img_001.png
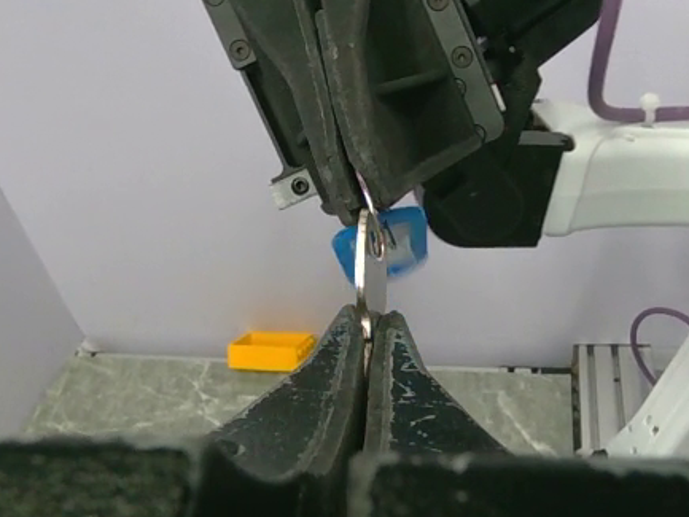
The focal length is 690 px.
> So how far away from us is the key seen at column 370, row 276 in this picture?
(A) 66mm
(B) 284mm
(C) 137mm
(C) 137mm
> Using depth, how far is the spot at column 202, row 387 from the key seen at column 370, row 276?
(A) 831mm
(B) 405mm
(A) 831mm
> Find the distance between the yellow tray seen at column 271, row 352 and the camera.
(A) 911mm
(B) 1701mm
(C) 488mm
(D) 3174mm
(A) 911mm
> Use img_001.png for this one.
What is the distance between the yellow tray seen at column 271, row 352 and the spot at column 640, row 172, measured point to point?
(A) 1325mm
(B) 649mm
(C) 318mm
(B) 649mm
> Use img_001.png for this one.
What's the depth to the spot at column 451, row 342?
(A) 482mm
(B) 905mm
(B) 905mm
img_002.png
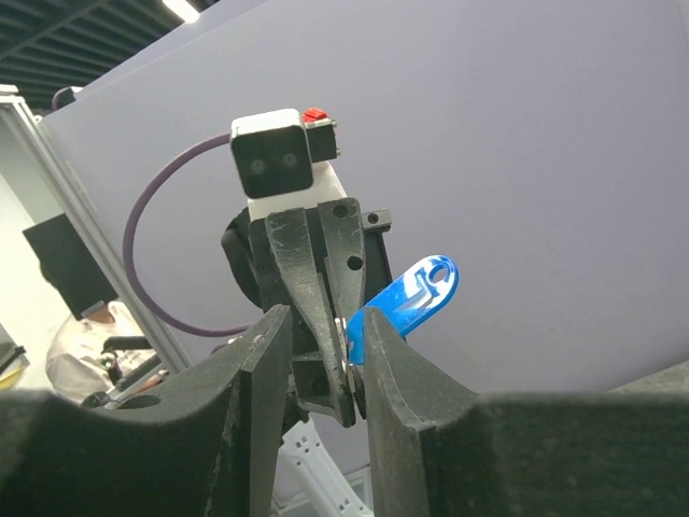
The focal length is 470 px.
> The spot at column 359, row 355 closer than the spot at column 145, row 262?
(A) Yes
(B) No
(A) Yes
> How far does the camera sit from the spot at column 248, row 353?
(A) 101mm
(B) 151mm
(A) 101mm
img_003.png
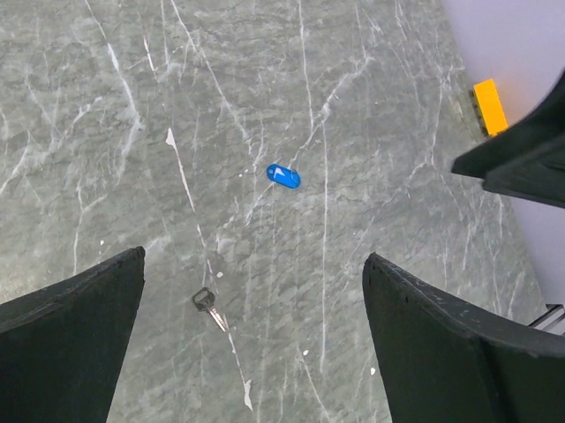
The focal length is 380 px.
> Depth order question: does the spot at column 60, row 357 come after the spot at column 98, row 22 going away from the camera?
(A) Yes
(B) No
(B) No
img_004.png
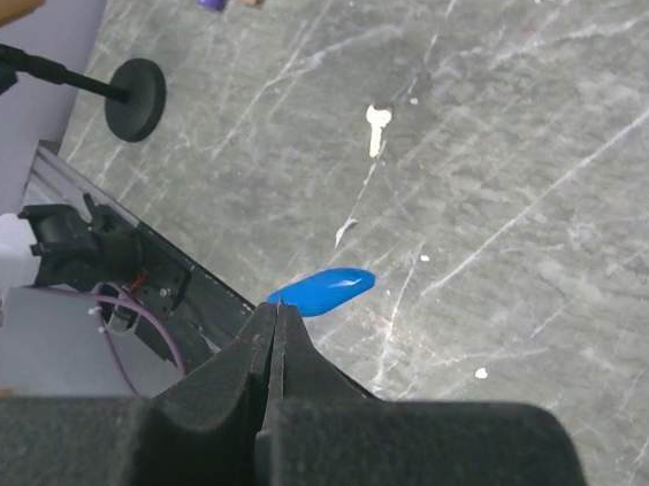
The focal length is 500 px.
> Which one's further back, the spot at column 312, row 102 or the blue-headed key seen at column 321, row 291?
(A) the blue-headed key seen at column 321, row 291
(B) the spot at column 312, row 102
(B) the spot at column 312, row 102
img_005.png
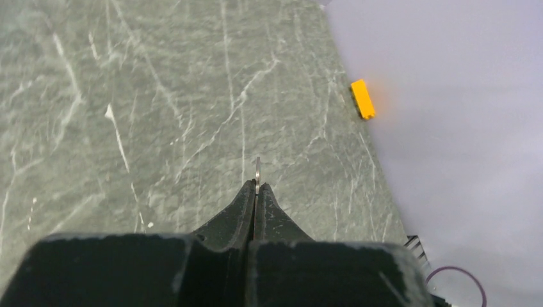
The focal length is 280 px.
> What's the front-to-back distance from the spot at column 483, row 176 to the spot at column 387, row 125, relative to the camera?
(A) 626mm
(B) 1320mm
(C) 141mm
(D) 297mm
(C) 141mm
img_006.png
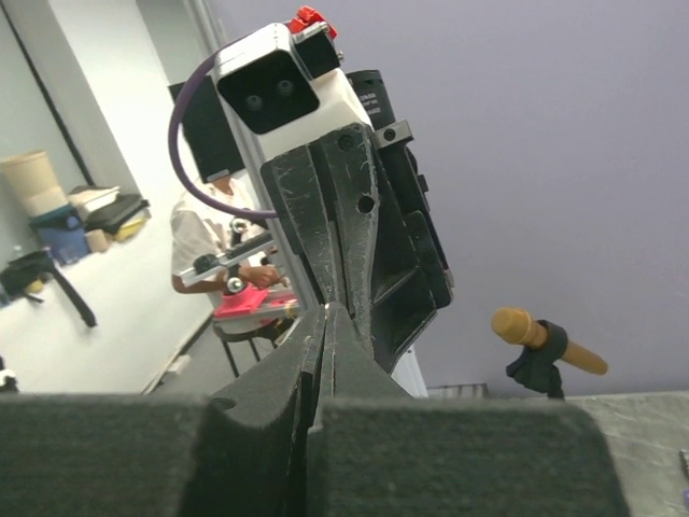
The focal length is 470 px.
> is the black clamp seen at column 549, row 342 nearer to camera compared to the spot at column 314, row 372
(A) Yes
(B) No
(B) No
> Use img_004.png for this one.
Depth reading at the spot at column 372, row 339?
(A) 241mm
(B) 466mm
(B) 466mm
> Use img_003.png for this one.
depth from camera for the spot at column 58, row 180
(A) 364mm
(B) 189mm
(A) 364mm
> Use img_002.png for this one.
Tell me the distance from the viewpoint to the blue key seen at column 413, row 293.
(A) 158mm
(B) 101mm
(A) 158mm
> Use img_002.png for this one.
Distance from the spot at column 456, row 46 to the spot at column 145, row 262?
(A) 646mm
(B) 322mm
(A) 646mm
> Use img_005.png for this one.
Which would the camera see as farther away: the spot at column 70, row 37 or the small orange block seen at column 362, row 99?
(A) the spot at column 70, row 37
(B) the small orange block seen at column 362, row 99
(B) the small orange block seen at column 362, row 99
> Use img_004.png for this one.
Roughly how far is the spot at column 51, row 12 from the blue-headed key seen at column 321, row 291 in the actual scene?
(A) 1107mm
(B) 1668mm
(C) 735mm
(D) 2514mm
(C) 735mm
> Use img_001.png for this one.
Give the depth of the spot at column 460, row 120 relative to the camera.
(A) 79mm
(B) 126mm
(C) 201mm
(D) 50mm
(C) 201mm
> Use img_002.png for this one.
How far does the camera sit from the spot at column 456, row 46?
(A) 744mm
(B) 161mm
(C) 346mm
(A) 744mm
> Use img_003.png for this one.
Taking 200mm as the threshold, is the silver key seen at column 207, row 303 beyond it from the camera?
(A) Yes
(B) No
(A) Yes
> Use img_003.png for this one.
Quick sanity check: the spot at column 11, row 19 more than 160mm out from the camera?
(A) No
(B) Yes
(B) Yes
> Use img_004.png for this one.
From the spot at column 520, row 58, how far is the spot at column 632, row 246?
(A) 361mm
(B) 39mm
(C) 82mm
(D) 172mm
(D) 172mm
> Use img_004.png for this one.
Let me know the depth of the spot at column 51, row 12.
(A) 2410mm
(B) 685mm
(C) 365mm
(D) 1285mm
(B) 685mm
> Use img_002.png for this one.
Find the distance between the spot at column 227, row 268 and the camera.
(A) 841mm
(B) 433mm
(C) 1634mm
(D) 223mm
(A) 841mm
